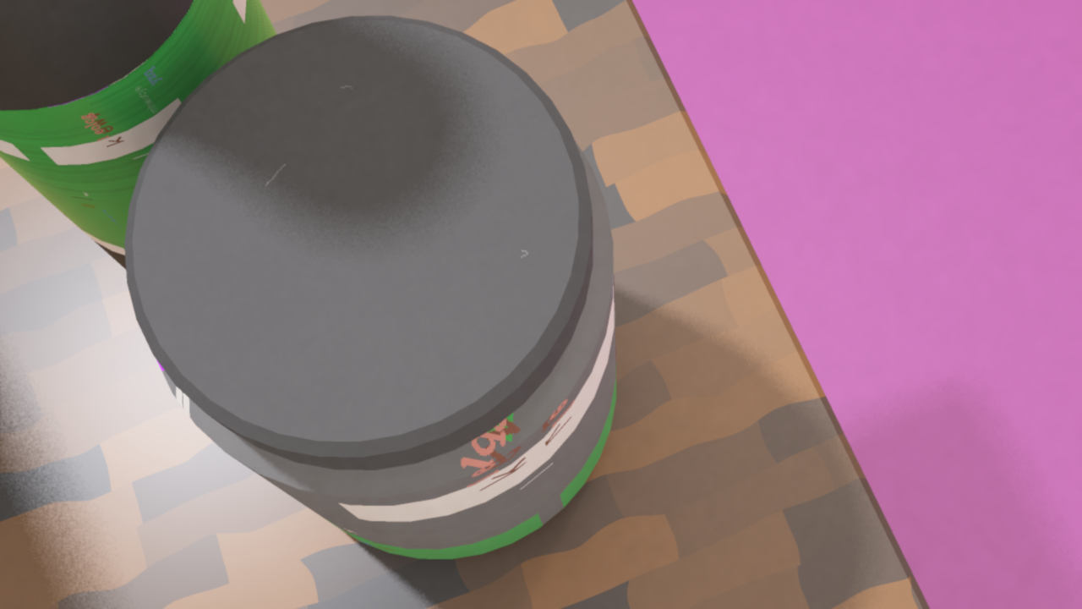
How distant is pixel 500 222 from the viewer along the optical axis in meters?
0.208

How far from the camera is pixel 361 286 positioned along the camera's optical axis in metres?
0.206

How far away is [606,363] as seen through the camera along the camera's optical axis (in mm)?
248

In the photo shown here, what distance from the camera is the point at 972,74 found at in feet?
3.716

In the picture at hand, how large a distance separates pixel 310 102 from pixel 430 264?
0.115 ft

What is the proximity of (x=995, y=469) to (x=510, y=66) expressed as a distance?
0.906 meters

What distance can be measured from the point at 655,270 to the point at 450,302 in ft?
0.415

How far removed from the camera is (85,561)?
310 mm

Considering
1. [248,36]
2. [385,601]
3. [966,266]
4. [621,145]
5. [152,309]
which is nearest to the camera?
[152,309]

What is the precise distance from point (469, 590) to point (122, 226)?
0.368ft

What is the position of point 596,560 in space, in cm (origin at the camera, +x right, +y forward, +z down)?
(1.3, 30.3, 5.9)

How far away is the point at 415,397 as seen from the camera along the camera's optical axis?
200 millimetres

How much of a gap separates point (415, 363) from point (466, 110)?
0.043 meters

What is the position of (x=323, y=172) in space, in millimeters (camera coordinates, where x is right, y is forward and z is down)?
(-35, 212, -21)

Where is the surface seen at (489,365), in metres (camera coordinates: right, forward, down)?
(-0.008, 0.201, 0.009)

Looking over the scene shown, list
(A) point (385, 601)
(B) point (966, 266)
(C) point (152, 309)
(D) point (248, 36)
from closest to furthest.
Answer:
(C) point (152, 309) < (D) point (248, 36) < (A) point (385, 601) < (B) point (966, 266)

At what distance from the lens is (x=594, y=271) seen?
22.2cm

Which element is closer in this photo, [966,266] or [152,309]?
[152,309]

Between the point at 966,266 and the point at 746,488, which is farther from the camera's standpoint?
the point at 966,266

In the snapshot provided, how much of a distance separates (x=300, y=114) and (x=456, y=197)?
0.099 feet

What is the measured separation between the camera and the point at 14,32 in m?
0.196

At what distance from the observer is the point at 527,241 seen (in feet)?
0.678
